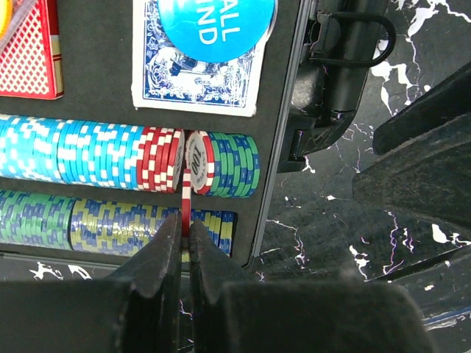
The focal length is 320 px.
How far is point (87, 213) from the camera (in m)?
0.199
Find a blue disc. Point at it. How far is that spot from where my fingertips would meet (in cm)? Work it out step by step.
Where the fingertips would meet: at (184, 217), depth: about 14.9 cm
Blue disc: at (214, 29), depth: about 13.7 cm
Forward = object depth - fingertip depth = 13.7 - 14.9 = -1.2 cm
Right of the fingertips: about 1.3 cm
Down from the fingertips: about -8.3 cm
Distance = sqrt(forward^2 + right^2 + down^2) = sqrt((-1.2)^2 + 1.3^2 + (-8.3)^2) = 8.5 cm
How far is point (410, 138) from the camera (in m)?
0.128
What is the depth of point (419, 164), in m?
0.096
